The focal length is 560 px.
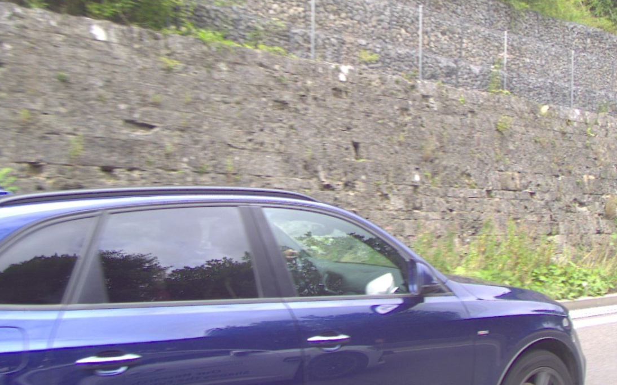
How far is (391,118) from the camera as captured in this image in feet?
31.6

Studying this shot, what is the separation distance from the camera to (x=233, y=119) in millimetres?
7908

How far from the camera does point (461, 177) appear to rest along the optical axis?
1022cm

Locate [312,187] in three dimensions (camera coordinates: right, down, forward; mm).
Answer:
(55, -71, 8321)

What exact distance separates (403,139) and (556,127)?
4.71 m

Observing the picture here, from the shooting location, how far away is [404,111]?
989 cm

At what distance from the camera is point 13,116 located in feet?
21.1

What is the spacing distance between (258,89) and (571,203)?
293 inches

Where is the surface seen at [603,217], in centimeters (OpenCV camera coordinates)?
(657, 55, 1240)

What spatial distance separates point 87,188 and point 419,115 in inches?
231

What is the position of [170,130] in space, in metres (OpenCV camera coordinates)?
(-1.84, -0.79, 7.42)

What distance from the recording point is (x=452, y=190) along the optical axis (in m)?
9.93

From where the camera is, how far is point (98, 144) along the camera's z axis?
6.85 meters

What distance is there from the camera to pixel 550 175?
11678 millimetres

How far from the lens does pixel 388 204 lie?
9054 millimetres

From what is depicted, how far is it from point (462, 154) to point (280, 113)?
3.82 m

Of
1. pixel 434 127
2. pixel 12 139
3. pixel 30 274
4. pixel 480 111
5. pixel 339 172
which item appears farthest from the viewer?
pixel 480 111

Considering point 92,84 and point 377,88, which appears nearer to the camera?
point 92,84

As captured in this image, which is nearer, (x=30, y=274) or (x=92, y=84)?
(x=30, y=274)

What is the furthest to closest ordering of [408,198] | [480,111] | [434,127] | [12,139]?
[480,111]
[434,127]
[408,198]
[12,139]

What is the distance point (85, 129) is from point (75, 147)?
0.30 meters

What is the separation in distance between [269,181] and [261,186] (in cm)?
17

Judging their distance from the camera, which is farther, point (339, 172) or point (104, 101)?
point (339, 172)
